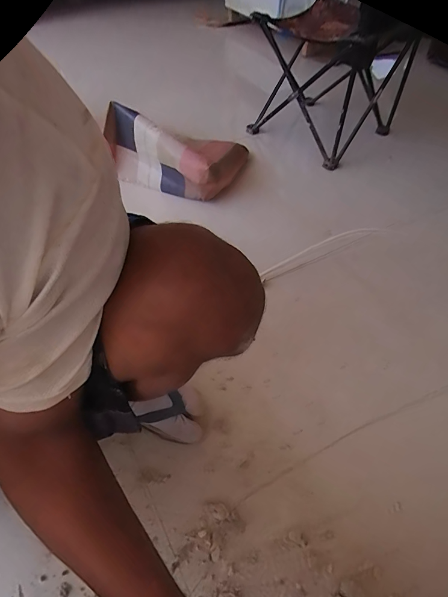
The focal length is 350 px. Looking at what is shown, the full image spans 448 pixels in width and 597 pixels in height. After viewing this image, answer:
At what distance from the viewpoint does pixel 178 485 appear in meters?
0.553

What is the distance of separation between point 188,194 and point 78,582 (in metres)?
0.849

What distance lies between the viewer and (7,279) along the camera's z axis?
0.187m

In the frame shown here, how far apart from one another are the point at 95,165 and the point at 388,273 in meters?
0.828

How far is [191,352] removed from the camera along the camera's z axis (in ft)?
0.918

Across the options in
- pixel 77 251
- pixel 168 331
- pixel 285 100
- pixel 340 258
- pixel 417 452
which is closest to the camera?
pixel 77 251

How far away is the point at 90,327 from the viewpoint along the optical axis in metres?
0.271

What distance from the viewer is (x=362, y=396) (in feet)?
2.123

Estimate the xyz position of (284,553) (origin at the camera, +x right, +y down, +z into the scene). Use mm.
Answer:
(85, 359, 497)

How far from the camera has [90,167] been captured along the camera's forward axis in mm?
189

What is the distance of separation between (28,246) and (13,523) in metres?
0.535

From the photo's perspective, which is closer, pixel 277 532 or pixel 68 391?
pixel 68 391

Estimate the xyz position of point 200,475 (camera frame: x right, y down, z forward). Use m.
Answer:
(-0.038, 0.282, 0.564)

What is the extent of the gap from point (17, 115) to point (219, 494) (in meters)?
0.548

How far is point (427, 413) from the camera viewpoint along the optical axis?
61.8 cm

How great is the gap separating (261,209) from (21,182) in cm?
101.6

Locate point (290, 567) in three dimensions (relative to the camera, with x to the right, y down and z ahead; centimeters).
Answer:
(9.2, 37.2, 48.6)

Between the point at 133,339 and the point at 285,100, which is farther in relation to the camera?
the point at 285,100

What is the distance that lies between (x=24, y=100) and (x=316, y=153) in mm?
1166

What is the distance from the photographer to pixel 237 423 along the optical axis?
617 millimetres

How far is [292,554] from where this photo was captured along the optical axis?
0.495 meters

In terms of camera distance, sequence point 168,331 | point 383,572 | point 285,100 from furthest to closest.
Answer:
point 285,100, point 383,572, point 168,331

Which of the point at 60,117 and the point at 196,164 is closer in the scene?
the point at 60,117
